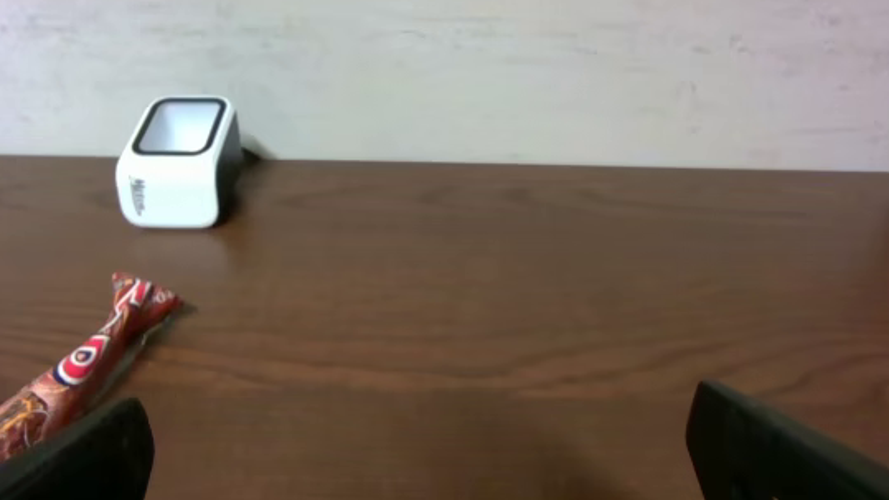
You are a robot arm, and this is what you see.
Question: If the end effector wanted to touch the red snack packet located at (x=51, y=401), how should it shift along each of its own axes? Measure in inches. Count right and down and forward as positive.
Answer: -7.1, 4.5, 5.4

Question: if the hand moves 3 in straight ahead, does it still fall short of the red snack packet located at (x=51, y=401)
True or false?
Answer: true

